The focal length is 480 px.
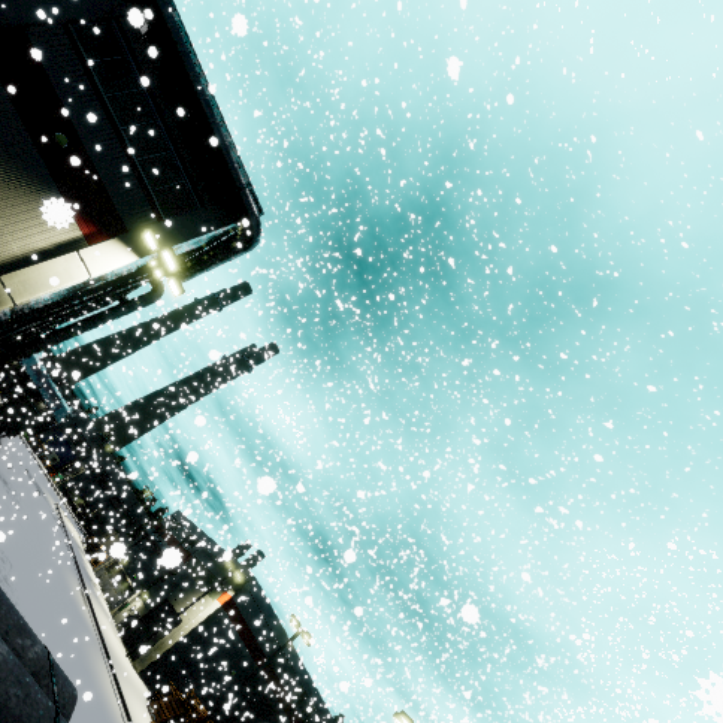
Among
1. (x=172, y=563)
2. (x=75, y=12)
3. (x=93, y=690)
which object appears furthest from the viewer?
(x=93, y=690)

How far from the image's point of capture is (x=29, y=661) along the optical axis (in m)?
3.78

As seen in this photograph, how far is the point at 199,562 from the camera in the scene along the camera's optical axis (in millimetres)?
46495

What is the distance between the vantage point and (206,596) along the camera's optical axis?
40.7 metres

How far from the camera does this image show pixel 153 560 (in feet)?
163

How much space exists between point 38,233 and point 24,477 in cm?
4020

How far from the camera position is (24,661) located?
12.3 ft

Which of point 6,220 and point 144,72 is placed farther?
point 144,72

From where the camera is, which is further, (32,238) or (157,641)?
(157,641)

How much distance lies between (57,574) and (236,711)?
18477 mm

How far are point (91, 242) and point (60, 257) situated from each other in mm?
1234

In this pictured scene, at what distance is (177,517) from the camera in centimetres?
5690

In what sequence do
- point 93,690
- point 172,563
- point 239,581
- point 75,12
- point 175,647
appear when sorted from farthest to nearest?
point 239,581
point 175,647
point 93,690
point 75,12
point 172,563

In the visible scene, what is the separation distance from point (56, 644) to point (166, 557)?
75.0 ft

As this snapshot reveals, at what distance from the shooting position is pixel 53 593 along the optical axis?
2489 cm

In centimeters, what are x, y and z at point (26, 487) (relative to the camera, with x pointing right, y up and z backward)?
(-3056, -1148, -4138)

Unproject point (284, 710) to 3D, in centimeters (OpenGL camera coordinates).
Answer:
(-726, -3203, -4246)

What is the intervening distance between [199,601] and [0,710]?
43.7 meters

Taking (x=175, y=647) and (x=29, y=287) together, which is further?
(x=175, y=647)

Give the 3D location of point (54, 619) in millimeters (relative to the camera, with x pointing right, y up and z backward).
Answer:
(-14797, -12362, -21749)

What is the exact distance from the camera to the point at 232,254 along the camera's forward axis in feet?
69.6

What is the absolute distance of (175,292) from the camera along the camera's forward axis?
17748mm

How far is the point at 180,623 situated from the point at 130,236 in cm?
3462
